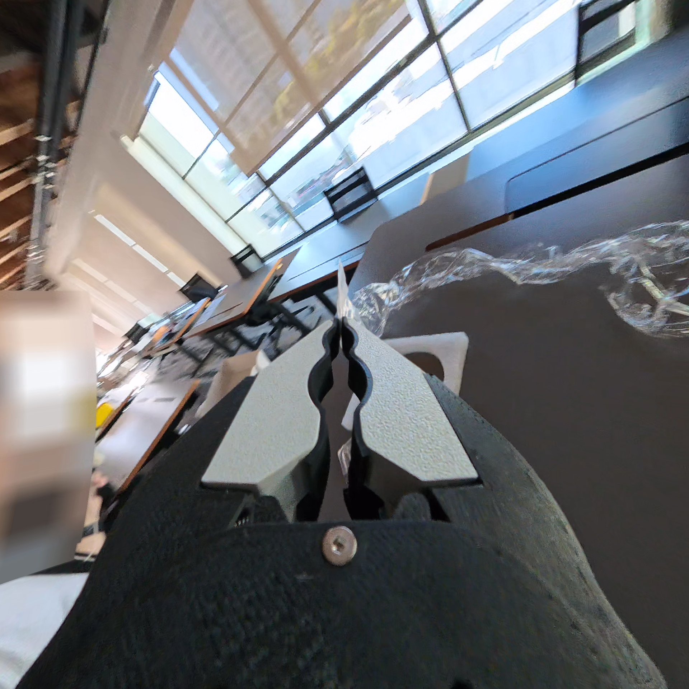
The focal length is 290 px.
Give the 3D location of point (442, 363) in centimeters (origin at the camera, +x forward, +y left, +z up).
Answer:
(29.0, -9.9, -1.9)

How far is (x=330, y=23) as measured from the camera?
2.556m

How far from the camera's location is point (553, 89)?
243.5cm

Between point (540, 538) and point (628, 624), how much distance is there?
16.4 cm

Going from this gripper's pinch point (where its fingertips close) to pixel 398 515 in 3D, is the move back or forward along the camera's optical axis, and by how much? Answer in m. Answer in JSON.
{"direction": "back", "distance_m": 0.096}

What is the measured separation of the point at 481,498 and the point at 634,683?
2.8cm

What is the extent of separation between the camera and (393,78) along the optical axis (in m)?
2.725

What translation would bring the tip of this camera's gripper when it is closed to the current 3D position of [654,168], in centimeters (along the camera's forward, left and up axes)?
(14.1, -31.7, 16.6)

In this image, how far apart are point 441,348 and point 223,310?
290.5 cm

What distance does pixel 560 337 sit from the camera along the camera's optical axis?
0.802ft

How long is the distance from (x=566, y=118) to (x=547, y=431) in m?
1.661

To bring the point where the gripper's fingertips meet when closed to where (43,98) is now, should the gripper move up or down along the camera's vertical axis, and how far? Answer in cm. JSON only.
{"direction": "up", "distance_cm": 233.1}

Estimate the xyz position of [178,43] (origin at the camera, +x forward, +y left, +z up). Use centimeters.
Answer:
(299.7, 172.0, 312.3)

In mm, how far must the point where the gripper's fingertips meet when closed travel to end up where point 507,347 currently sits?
193

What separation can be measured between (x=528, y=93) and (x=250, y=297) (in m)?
3.040

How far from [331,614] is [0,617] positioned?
0.457 metres

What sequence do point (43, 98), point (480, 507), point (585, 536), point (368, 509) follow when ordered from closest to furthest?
point (480, 507), point (585, 536), point (368, 509), point (43, 98)

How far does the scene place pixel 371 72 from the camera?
2.740 metres

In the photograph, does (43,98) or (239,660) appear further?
(43,98)

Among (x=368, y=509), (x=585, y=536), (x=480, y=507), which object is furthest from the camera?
(x=368, y=509)

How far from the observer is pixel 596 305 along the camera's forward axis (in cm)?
24.2

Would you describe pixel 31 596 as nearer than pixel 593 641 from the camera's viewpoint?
No

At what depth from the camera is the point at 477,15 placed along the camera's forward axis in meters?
2.286

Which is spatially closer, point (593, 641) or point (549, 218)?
point (593, 641)

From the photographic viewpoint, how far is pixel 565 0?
2113mm

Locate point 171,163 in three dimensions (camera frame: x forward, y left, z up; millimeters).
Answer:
(4206, 2519, 2639)

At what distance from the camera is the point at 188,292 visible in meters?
4.432
